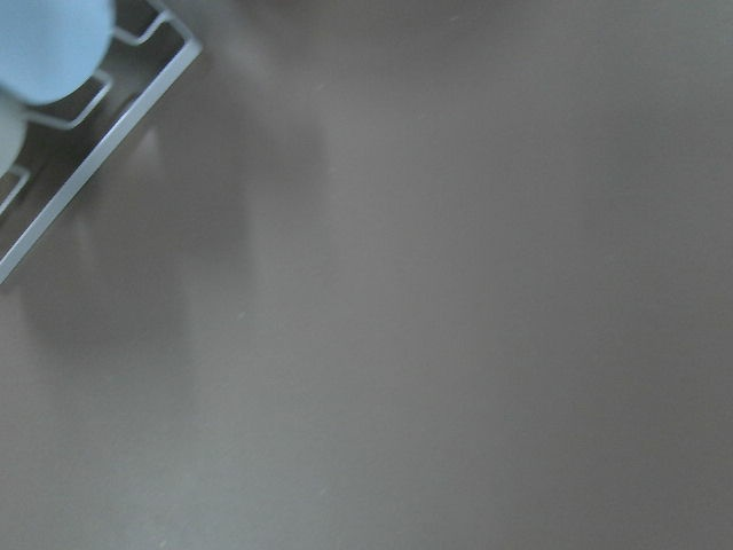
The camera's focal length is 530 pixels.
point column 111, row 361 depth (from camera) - 36.4 cm.
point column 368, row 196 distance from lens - 33.2 cm.
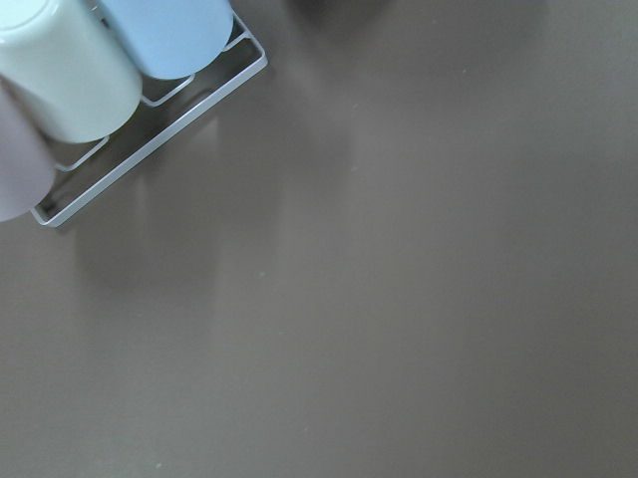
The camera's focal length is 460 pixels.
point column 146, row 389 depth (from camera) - 37.2 cm.
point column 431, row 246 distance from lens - 36.6 cm.
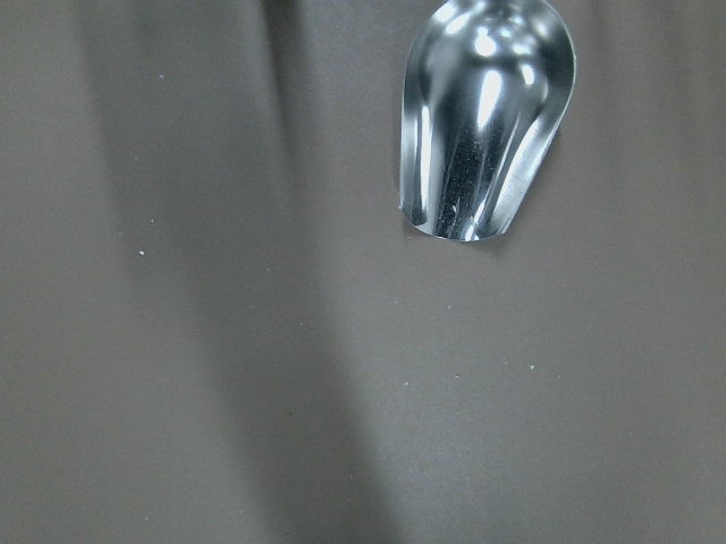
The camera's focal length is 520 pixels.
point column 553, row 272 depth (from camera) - 34.6 cm.
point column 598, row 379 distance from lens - 35.1 cm.
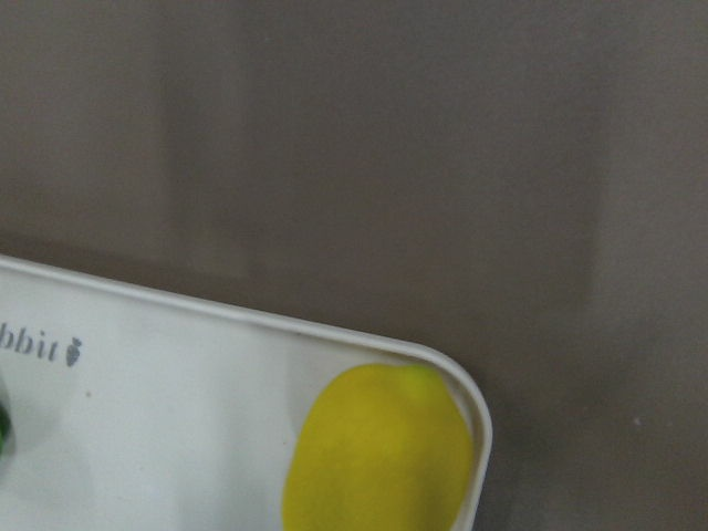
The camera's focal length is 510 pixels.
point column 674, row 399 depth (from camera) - 18.6 cm.
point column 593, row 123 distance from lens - 16.9 cm.
